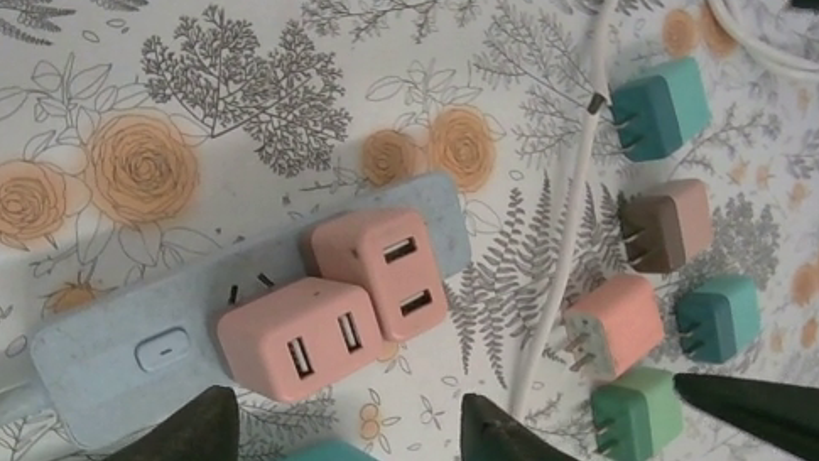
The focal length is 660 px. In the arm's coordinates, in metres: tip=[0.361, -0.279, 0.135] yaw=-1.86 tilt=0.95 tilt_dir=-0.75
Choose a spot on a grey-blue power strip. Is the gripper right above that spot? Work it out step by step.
Grey-blue power strip: at (130, 367)
Going straight down, the gripper lands at: (253, 376)
Error right in the image ≈ -0.026 m
Error up in the image ≈ 0.000 m
Image right, in the arm's axes = (cos(yaw), sin(yaw)) = (cos(-1.86), sin(-1.86)) = (-0.285, -0.958)
Image up, in the arm's axes = (-sin(yaw), cos(yaw)) = (0.958, -0.285)
Move = error right × image right + error up × image up = -0.026 × (-0.285, -0.958) + 0.000 × (0.958, -0.285) = (0.007, 0.025) m
New position = tip + move = (0.361, -0.279) + (0.007, 0.025) = (0.368, -0.254) m
Distance to move = √(0.007² + 0.025²) = 0.026 m
Lined up (within 0.02 m)? 0.026 ≥ 0.02, so no
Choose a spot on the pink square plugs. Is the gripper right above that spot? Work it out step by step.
Pink square plugs: at (348, 308)
Going straight down, the gripper lands at: (253, 376)
Error right in the image ≈ 0.028 m
Error up in the image ≈ 0.020 m
Image right, in the arm's axes = (cos(yaw), sin(yaw)) = (cos(-1.86), sin(-1.86)) = (-0.285, -0.958)
Image up, in the arm's axes = (-sin(yaw), cos(yaw)) = (0.958, -0.285)
Move = error right × image right + error up × image up = 0.028 × (-0.285, -0.958) + 0.020 × (0.958, -0.285) = (0.011, -0.033) m
New position = tip + move = (0.361, -0.279) + (0.011, -0.033) = (0.372, -0.312) m
Distance to move = √(0.011² + (-0.033)²) = 0.035 m
Lined up (within 0.02 m)? 0.035 ≥ 0.02, so no
